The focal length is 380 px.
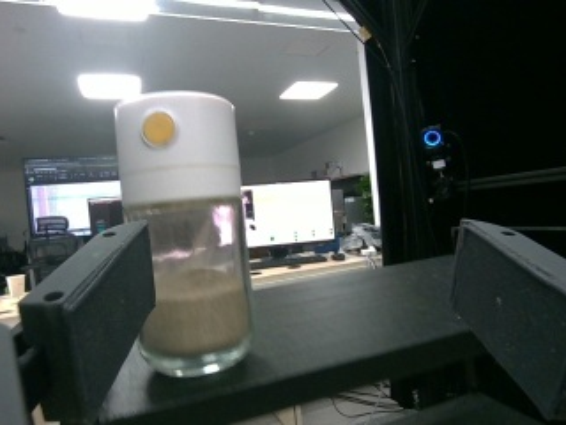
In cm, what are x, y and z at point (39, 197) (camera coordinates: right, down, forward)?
(-225.6, -14.0, 346.0)

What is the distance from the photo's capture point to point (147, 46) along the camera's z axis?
2994 millimetres

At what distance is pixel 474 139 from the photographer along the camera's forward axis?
1263mm

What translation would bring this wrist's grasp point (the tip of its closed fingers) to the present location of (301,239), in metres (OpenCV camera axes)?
(0.091, 0.141, 1.961)

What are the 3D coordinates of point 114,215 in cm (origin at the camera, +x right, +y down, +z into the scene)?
(-79.5, 1.2, 177.5)

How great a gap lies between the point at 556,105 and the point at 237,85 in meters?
3.27

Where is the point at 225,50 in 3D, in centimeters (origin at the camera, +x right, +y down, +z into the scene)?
(-49.0, -137.5, 323.1)

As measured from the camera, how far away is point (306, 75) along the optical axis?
12.771 feet

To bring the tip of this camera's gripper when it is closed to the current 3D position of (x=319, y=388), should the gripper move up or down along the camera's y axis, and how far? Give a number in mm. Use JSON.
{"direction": "down", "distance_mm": 69}

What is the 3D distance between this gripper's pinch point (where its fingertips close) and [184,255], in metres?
0.07

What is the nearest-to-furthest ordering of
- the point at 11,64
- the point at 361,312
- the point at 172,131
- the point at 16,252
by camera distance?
1. the point at 172,131
2. the point at 361,312
3. the point at 11,64
4. the point at 16,252

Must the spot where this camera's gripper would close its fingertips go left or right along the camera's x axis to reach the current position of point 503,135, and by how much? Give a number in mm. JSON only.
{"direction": "right", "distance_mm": 664}

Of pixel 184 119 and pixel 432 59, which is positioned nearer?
pixel 184 119

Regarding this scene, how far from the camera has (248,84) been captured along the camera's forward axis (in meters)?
3.92

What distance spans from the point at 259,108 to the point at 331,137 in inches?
58.91

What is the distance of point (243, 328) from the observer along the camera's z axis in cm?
17.9

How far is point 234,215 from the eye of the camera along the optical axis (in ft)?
0.58

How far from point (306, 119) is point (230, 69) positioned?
1.85 metres

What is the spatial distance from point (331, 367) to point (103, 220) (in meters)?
1.81

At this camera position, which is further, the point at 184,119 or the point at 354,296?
the point at 354,296

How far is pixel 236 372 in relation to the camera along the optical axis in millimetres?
169

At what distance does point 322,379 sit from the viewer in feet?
0.55

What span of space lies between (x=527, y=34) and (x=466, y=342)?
1215 millimetres

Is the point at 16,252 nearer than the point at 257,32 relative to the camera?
No

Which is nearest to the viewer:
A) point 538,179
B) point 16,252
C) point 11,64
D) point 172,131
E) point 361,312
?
point 172,131

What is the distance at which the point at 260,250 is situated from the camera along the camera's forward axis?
205.3cm

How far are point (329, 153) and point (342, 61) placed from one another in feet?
6.94
